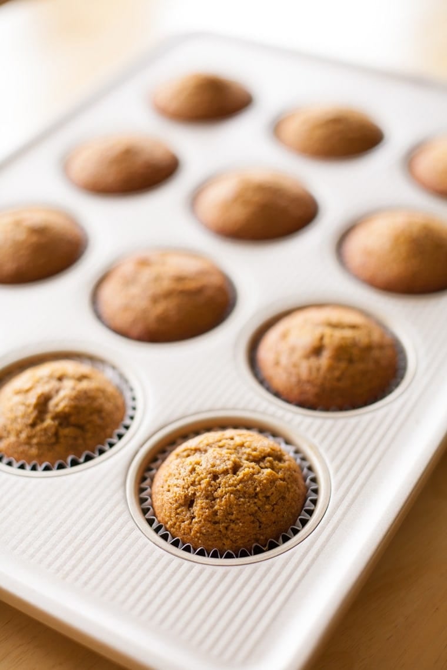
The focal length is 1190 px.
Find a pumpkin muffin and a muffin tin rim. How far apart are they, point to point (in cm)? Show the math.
Pumpkin muffin: at (229, 491), depth ~ 44.8 cm
Muffin tin rim: at (207, 425), depth ~ 48.5 cm
Difference across the image ~ 2.3 cm
Depth difference = 48.5 - 44.8 = 3.7 cm
Straight-line distance = sqrt(difference across the image**2 + depth difference**2) = sqrt(2.3**2 + 3.7**2) = 4.4 cm
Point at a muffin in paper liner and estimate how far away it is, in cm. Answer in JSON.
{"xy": [255, 546], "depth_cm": 44.2}
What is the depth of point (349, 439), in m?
0.474
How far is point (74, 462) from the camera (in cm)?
47.4
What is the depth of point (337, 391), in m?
0.502
